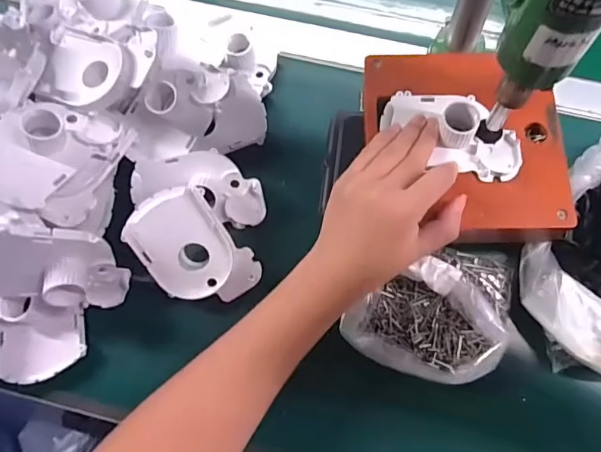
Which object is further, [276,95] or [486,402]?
[276,95]

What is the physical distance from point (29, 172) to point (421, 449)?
0.38m

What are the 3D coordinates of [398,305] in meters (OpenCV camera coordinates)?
(0.081, 0.063, 0.382)

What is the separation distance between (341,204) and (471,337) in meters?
0.15

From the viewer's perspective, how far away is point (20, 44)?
436mm

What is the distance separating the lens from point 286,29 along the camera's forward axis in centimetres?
46.2

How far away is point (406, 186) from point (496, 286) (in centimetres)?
12.7

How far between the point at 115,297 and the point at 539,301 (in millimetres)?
332

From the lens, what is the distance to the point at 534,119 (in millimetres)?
345

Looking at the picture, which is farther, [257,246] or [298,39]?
[298,39]

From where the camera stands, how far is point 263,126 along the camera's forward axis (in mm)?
429

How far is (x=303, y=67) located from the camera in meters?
0.46

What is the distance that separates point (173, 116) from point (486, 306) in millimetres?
295

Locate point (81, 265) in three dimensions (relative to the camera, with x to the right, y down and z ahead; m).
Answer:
(-0.157, 0.027, 0.368)

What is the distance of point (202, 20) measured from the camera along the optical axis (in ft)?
1.56

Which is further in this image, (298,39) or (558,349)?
(298,39)

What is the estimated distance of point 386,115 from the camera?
14.02 inches

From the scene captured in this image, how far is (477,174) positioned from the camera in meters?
0.34

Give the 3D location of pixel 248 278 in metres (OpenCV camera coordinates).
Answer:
(-0.040, 0.041, 0.393)

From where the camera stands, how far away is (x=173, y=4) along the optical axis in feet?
1.53

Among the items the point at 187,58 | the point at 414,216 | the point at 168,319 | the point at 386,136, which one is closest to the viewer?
the point at 414,216

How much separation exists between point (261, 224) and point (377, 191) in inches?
5.51

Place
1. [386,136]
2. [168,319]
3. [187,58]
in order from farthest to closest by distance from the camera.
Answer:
[187,58] → [168,319] → [386,136]
